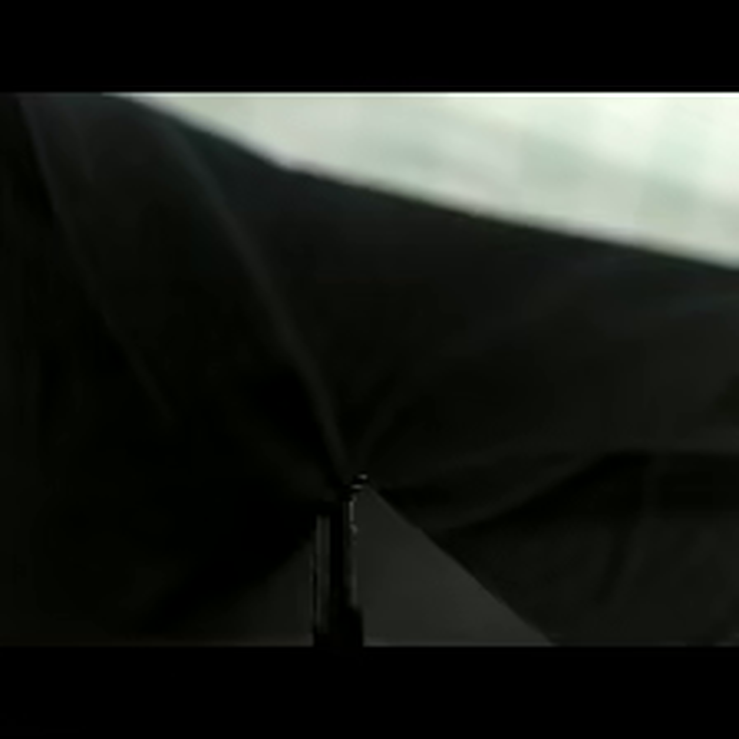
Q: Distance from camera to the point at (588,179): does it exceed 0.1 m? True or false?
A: True.
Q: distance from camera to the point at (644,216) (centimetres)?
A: 34.6 cm.
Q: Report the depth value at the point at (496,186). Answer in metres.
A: 0.299 m.
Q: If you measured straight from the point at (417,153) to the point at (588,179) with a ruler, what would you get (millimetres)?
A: 87 mm.
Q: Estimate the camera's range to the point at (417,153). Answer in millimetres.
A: 277 mm.
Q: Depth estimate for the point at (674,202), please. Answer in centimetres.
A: 35.4 cm.
